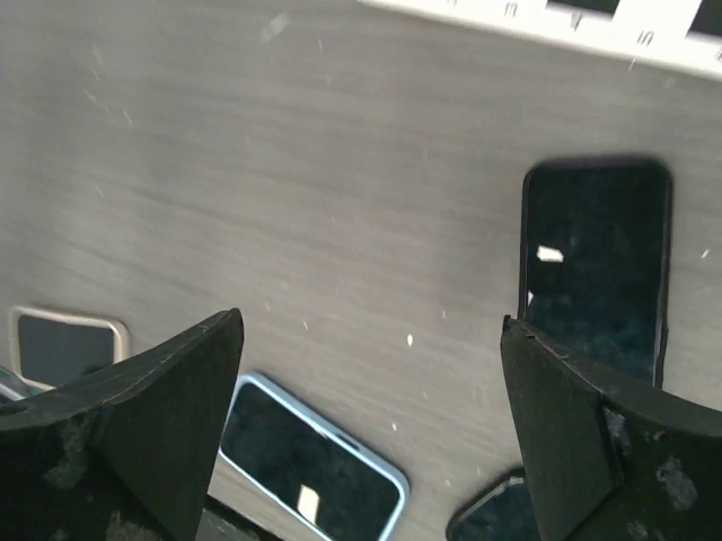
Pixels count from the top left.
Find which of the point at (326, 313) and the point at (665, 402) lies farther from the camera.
the point at (326, 313)
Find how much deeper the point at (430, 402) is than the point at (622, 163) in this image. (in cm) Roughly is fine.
6 centimetres
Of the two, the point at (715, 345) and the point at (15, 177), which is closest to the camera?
the point at (715, 345)
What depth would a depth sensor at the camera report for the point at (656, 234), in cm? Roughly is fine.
25 centimetres
